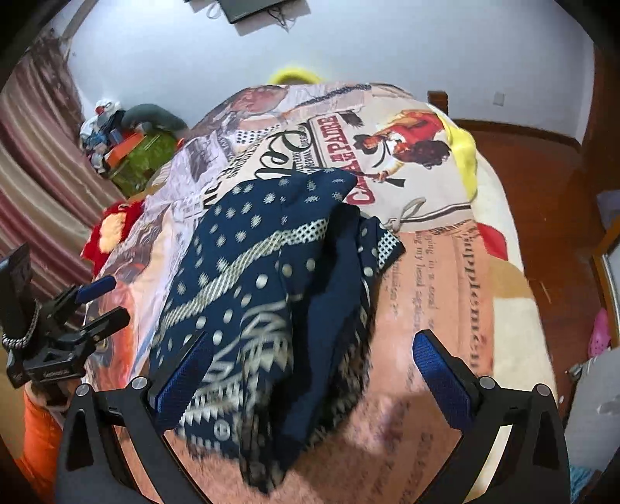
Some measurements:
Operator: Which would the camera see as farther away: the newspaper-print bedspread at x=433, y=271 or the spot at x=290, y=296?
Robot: The newspaper-print bedspread at x=433, y=271 is the more distant one.
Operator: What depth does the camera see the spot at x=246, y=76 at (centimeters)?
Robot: The camera is 106.5 centimeters from the spot at x=246, y=76.
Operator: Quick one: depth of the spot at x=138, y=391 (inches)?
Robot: The spot at x=138, y=391 sits about 2.2 inches away.
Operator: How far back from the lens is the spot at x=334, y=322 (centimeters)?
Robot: Somewhere near 16.6 centimeters.
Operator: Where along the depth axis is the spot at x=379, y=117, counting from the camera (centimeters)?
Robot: I'd say 37.1 centimeters.
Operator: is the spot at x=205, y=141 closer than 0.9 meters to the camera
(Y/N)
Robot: Y
